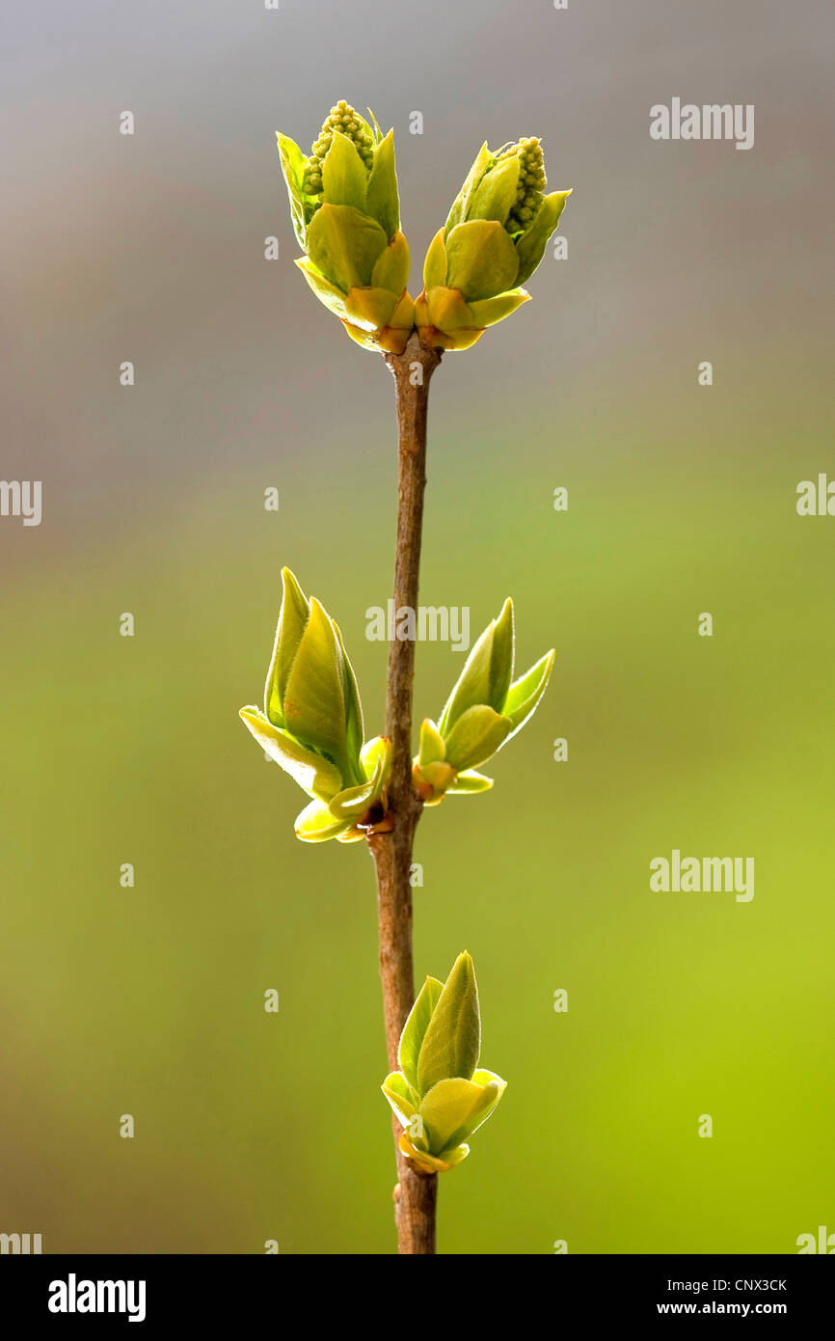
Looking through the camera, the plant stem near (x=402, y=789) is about 16.8cm away.
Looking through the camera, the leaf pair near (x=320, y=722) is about 16.1cm away.
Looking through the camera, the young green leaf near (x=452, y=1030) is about 15.8cm away.
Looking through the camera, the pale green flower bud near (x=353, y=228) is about 15.6cm away.
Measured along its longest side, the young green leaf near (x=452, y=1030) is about 1.4cm.
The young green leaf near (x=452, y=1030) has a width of 0.5cm.
